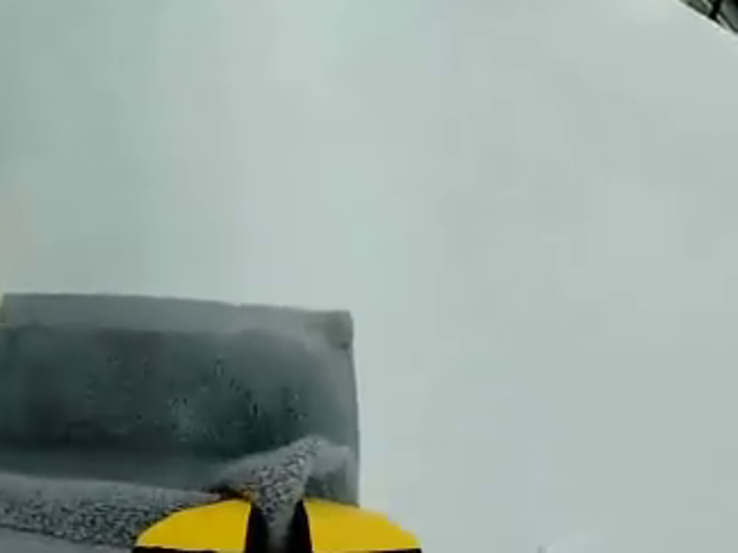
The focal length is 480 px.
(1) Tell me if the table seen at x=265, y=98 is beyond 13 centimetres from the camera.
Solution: yes
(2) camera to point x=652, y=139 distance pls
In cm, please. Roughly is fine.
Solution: Roughly 30 centimetres.
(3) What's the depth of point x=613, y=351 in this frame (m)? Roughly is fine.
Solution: Roughly 0.23 metres from the viewpoint.
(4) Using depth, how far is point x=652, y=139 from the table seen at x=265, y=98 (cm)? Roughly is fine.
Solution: approx 27 centimetres
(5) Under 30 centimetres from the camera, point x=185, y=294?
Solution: yes
